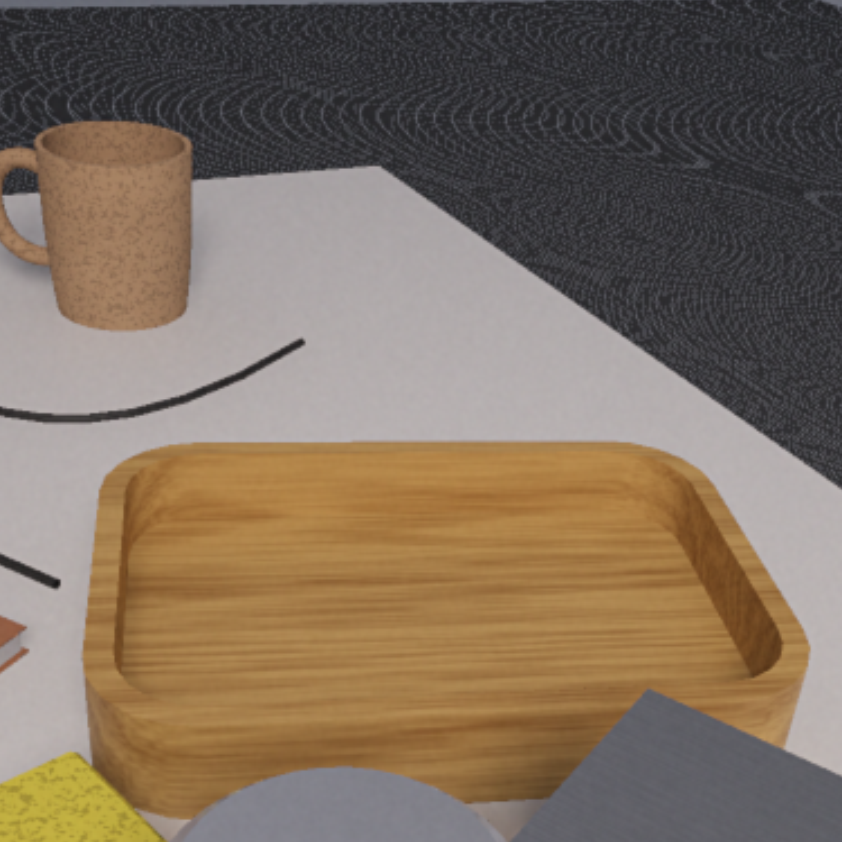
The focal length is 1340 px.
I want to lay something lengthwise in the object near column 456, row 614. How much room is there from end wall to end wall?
21.5 cm.
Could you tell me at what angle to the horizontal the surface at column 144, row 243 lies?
88°.
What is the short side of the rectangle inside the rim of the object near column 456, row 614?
14.8 cm.
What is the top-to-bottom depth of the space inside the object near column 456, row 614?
2.8 cm.
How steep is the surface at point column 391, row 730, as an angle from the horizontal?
90°.
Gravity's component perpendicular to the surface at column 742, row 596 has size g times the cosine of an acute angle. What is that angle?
89°.
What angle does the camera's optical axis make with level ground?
28°.
